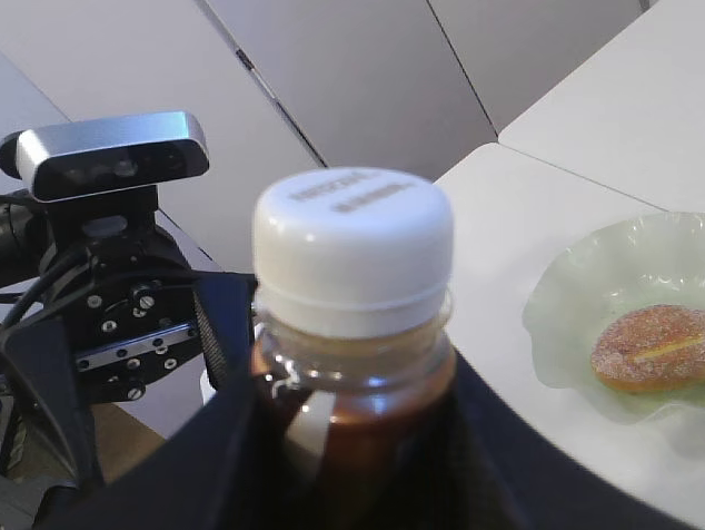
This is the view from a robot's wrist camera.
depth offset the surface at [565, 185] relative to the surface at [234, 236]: -76 centimeters
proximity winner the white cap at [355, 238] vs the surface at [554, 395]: the white cap at [355, 238]
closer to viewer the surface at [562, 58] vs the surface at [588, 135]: the surface at [588, 135]
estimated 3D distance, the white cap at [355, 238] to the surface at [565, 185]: 71 centimeters
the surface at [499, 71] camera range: 142 centimeters
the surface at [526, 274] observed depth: 65 centimeters
